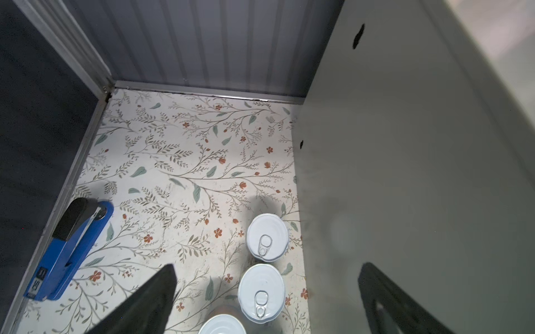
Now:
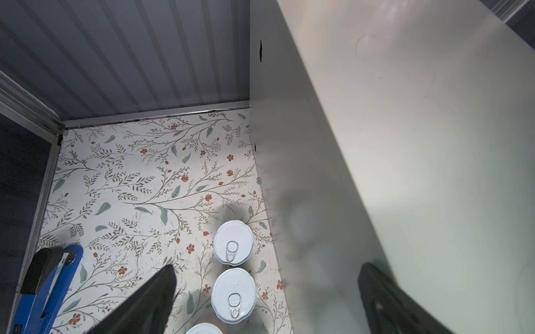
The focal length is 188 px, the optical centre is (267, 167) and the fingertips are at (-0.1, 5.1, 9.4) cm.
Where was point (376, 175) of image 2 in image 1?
out of view
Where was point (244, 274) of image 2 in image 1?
[274, 273]
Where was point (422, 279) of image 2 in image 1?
out of view
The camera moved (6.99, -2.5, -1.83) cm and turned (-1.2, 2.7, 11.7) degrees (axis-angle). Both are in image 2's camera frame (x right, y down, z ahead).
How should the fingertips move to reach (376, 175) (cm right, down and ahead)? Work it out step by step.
In image 1: out of view, so can't triangulate
Depth ≈ 9.8 cm
Right of the camera = (x − centre x) × depth / focal length = (376 − 267) × 9.8 / 188 = 5.7 cm
Down from the camera = (y − centre y) × depth / focal length = (175 − 167) × 9.8 / 188 = 0.4 cm
From the fingertips = (right, down, depth) − fingertips = (5.7, 0.4, 9.8) − (-0.1, 5.1, 9.4) = (5.8, -4.7, 0.4) cm
Would the fingertips close on that exact spot? no
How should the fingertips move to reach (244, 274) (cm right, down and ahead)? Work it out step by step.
In image 1: (274, 273)
Lens distortion: small
With the camera's turn undone = (274, 273) rotated by (1.2, -2.7, -11.7) degrees = (286, 265)
Shift in x = 286 − 244 = 42 px
Pixels from centre = 286 − 267 = 19 px
Depth = (focal length × move right − pixels from centre × move ahead) / shift = (188 × 6.99 − 19 × (-1.83)) / 42 = (1314.12 − (-34.77)) / 42 = 1348.89 / 42 = 32.1 cm
Right of the camera ≈ -4.0 cm
Down from the camera ≈ 17.2 cm
From the fingertips = (right, down, depth) − fingertips = (-4.0, 17.2, 32.1) − (-0.1, 5.1, 9.4) = (-3.9, 12.1, 22.7) cm
Would the fingertips close on that exact spot? no
